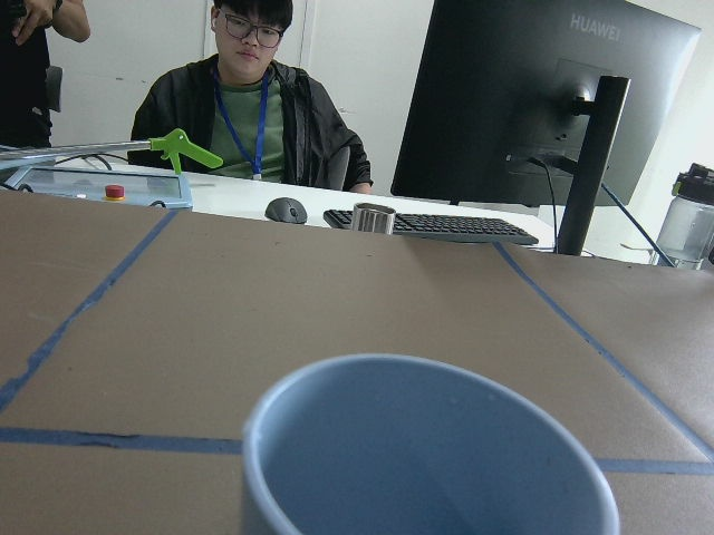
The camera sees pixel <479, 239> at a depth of 1059 mm.
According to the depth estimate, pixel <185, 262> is 467 mm from the camera.
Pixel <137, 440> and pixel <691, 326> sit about 507 mm from each other.
